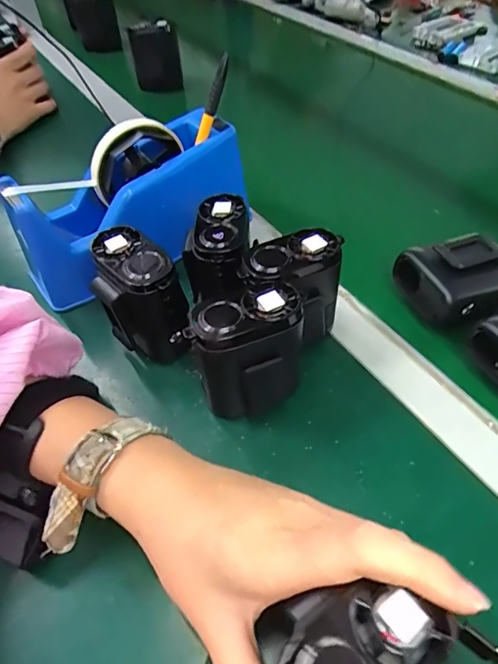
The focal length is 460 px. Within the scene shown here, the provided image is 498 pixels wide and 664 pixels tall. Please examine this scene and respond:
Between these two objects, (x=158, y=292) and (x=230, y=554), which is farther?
(x=158, y=292)

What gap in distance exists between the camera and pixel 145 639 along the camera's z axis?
0.237 metres

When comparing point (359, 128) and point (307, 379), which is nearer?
point (307, 379)

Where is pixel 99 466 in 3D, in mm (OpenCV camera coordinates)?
(-69, 63, 215)

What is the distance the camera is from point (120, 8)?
95.4cm

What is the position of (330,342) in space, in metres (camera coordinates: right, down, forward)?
(0.062, 0.008, 0.350)

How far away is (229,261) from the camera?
1.021 ft

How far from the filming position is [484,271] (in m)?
0.350

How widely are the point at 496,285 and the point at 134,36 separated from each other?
0.681m

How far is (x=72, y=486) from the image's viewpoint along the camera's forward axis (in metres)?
0.216

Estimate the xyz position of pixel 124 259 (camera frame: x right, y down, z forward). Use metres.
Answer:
(-0.083, -0.048, 0.309)

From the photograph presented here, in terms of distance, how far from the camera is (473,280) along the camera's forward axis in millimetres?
346

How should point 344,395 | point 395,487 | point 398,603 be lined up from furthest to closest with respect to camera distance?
point 344,395, point 395,487, point 398,603

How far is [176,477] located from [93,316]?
0.216 m

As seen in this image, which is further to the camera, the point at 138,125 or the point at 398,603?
the point at 138,125

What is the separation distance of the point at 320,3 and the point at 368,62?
0.644 feet

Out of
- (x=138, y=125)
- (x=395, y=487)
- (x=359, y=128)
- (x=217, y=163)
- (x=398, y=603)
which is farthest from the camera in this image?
(x=359, y=128)

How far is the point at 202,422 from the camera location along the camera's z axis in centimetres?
31.7

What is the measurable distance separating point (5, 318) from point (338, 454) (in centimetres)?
21.3

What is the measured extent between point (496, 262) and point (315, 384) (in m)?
0.170

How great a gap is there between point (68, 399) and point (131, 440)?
0.161 ft

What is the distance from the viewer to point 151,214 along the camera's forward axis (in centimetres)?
42.3

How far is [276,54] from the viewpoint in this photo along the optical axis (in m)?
1.304
